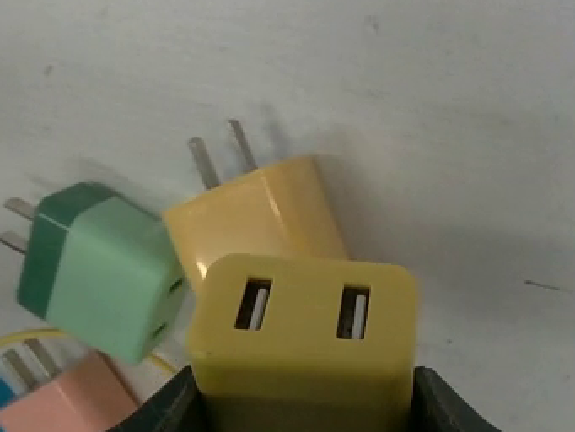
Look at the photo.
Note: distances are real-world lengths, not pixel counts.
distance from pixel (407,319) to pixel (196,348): 4 cm
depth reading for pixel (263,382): 11 cm
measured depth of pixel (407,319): 11 cm
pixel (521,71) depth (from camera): 17 cm
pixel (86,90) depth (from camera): 21 cm
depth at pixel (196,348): 11 cm
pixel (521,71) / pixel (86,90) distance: 13 cm
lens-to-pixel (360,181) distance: 19 cm
